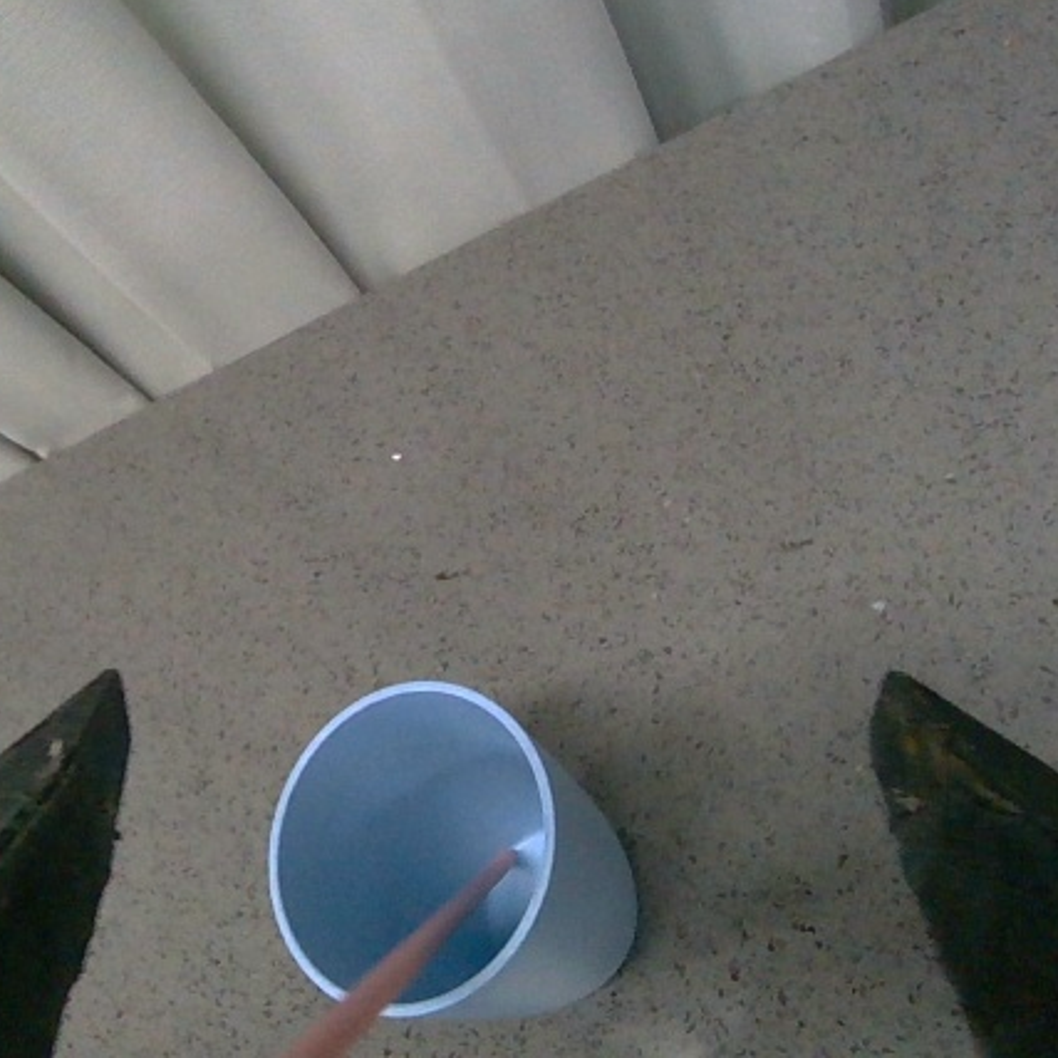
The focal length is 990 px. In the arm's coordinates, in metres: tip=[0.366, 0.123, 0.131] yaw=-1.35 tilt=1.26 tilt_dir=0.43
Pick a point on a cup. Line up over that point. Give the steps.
Cup: at (424, 779)
Going straight down, the gripper lands at: (890, 1034)
Gap right in the image ≈ -0.099 m
Gap up in the image ≈ 0.064 m
Image right, in the arm's axes = (cos(yaw), sin(yaw)) = (cos(-1.35), sin(-1.35)) = (0.219, -0.976)
Image up, in the arm's axes = (-sin(yaw), cos(yaw)) = (0.976, 0.219)
Move = gap right · image right + gap up · image up = -0.099 · (0.219, -0.976) + 0.064 · (0.976, 0.219) = (0.041, 0.111) m
New position = tip + move = (0.366, 0.123) + (0.041, 0.111) = (0.407, 0.234) m
Length of the move = √(0.041² + 0.111²) = 0.118 m
Lined up before the move (within 0.02 m)? 0.118 ≥ 0.02, so no
